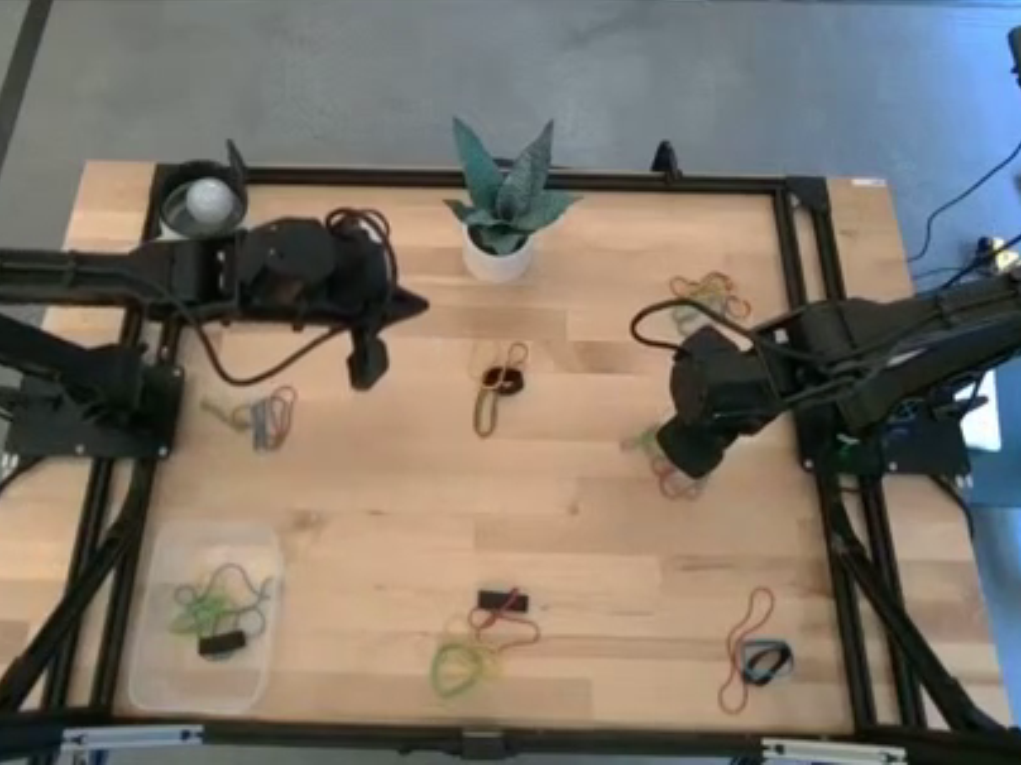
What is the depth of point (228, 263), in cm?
71.8
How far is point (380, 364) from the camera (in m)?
0.763
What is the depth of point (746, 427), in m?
0.822
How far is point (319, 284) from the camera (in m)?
0.775
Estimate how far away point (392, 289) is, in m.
0.838
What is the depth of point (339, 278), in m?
0.767
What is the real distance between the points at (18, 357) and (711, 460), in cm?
70.1
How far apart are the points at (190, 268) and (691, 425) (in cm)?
50.6
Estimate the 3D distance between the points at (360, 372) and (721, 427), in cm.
38.0
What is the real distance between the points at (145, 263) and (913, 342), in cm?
66.1
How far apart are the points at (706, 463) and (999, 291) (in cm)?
29.8
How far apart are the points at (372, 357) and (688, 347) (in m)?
0.326
